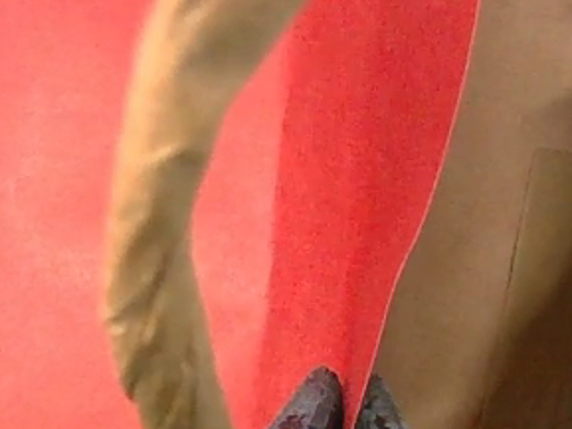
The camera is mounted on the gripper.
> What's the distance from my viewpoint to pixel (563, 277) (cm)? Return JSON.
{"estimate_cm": 24.0}
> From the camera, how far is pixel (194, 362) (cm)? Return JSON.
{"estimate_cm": 6.6}
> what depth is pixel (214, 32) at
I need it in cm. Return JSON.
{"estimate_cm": 6.2}
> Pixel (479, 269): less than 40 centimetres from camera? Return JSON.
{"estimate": true}
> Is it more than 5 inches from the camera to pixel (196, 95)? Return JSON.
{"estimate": false}
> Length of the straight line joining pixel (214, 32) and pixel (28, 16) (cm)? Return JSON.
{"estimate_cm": 23.7}
